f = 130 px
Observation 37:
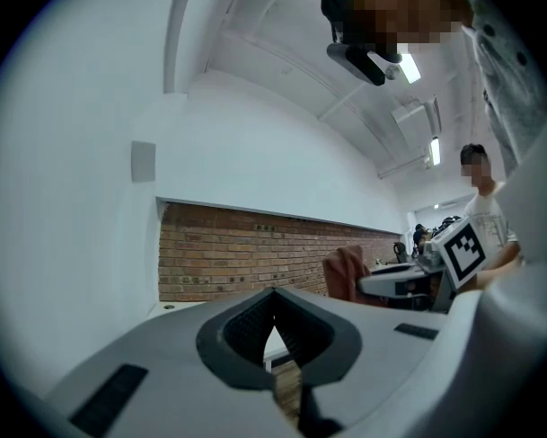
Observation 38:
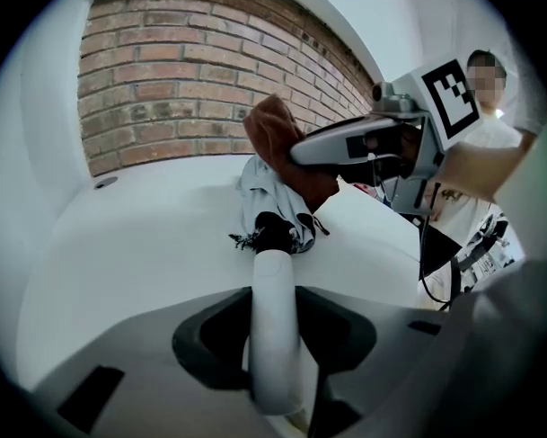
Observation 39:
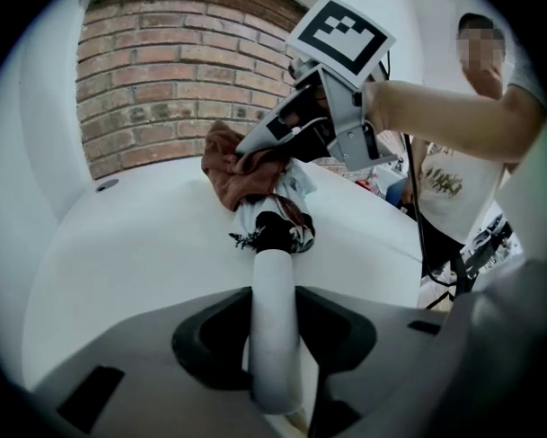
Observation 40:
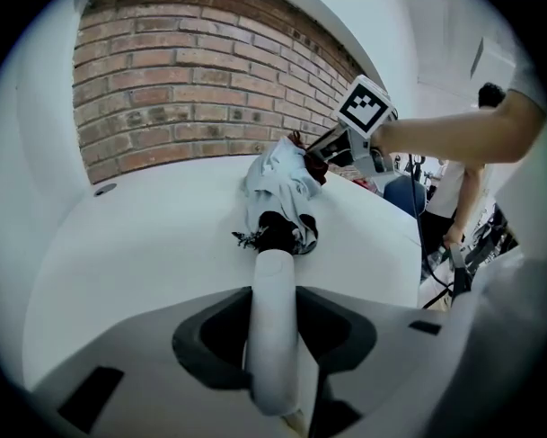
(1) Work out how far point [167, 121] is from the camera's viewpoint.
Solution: 0.29 meters
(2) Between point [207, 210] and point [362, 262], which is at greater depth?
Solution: point [207, 210]
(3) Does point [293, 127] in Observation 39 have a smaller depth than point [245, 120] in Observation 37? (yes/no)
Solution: yes
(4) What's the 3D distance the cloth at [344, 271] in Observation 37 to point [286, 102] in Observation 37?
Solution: 2.49 meters
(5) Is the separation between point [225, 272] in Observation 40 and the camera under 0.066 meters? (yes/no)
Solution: no
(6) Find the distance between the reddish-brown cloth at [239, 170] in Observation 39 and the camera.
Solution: 0.15 meters
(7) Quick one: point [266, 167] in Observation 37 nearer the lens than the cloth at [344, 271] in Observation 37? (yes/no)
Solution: no
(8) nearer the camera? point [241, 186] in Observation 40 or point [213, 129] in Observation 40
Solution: point [241, 186] in Observation 40
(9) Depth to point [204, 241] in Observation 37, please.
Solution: 0.97 meters
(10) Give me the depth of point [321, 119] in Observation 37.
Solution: 1.98 meters
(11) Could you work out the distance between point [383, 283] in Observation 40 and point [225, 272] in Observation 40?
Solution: 0.20 meters
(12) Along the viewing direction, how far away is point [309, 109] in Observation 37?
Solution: 1.89 meters
